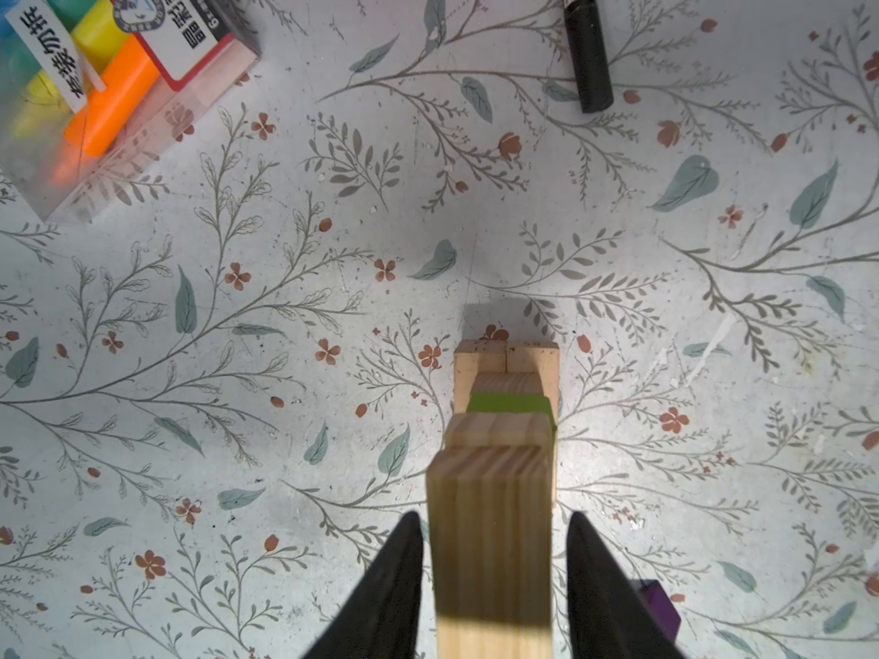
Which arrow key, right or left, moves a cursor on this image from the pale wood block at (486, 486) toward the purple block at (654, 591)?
right
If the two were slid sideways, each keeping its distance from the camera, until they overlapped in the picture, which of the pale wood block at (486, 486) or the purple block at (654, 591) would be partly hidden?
the purple block
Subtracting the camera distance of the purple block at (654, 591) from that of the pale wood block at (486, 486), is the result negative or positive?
negative
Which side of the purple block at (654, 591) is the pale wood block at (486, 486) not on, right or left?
right
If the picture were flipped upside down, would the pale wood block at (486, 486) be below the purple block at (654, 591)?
yes
